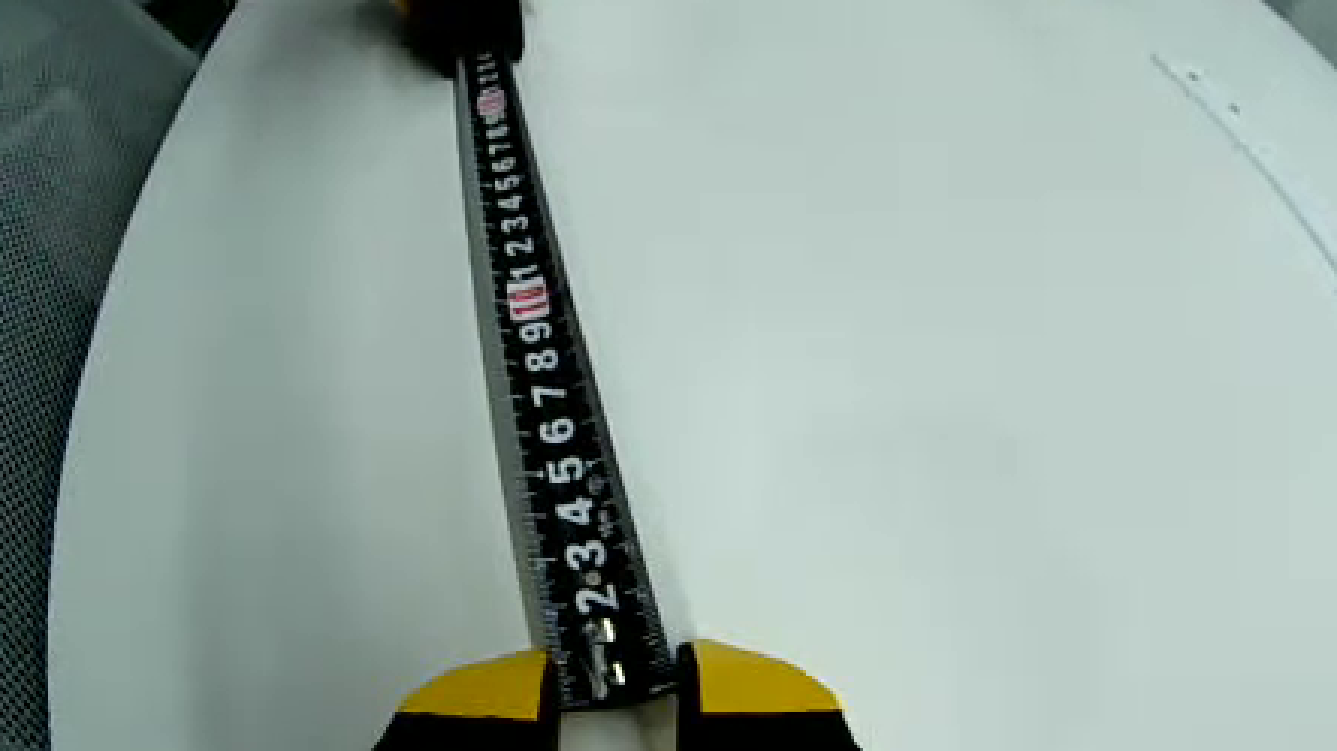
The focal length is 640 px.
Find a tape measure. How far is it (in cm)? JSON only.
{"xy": [583, 568], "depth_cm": 12.7}
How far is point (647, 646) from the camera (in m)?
0.115
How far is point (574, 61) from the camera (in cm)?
24.7
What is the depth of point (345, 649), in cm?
12.7
